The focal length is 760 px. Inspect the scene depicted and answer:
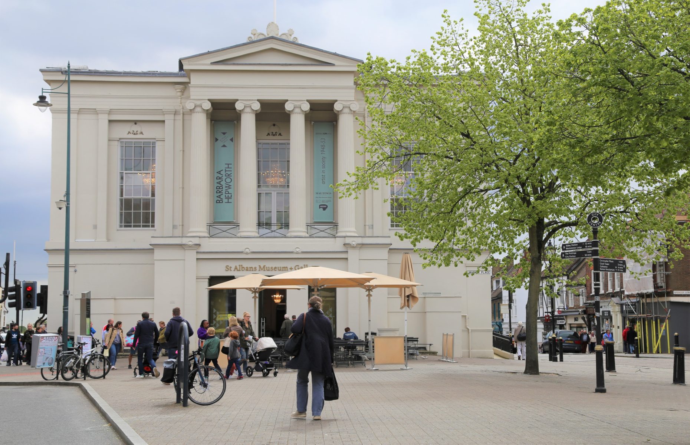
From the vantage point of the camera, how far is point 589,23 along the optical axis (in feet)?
47.6

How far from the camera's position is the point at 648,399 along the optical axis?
14461 millimetres

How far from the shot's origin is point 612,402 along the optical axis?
44.6 feet

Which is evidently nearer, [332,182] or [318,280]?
[318,280]

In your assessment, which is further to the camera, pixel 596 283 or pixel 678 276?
pixel 678 276

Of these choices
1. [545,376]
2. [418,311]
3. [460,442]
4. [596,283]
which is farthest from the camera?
[418,311]

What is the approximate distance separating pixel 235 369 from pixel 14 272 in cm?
4964

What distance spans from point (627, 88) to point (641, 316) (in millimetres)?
40159

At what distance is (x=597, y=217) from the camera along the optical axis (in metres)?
16.0

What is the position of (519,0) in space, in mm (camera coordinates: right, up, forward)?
(4983, 6341, 21688)

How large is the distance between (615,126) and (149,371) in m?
14.0

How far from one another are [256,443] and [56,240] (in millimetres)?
28753

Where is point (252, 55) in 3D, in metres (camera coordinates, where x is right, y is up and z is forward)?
(-4.27, 7.73, 34.97)

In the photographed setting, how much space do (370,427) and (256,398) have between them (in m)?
4.77

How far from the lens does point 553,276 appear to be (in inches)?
925

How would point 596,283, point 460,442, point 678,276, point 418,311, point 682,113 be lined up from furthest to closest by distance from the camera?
point 678,276, point 418,311, point 596,283, point 682,113, point 460,442

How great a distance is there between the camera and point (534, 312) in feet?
69.7

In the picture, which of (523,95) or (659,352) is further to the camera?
(659,352)

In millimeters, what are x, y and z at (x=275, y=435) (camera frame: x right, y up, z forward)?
(-899, -2741, 9750)

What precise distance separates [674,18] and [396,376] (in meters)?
11.2

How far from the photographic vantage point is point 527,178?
19.9 meters

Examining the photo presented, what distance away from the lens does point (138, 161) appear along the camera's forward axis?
118 feet

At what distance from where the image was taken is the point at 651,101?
12250 millimetres
